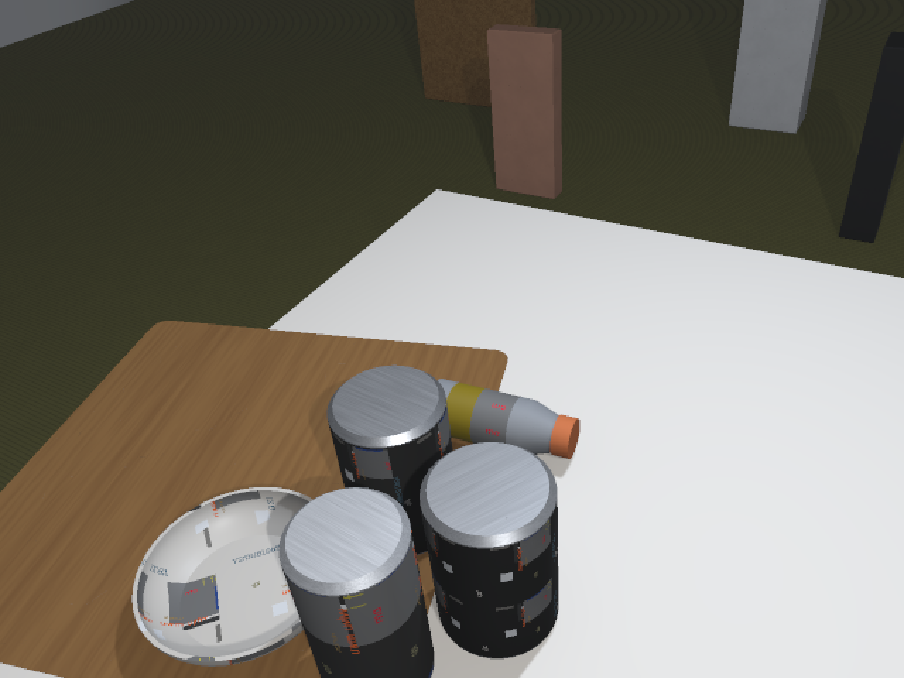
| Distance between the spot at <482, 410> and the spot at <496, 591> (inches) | 7.0 |
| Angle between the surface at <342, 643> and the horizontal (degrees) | 90 |
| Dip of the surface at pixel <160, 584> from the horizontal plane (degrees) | 47 |
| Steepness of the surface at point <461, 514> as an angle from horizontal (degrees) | 0 |
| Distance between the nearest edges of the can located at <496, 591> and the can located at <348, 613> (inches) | 0.4 |
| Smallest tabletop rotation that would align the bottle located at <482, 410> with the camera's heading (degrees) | 62 |
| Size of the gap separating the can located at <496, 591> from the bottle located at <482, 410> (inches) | 3.1 |
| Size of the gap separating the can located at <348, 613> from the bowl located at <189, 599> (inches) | 0.2 |
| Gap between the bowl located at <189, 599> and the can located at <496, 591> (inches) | 2.3 |
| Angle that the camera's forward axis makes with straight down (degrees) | 53 |
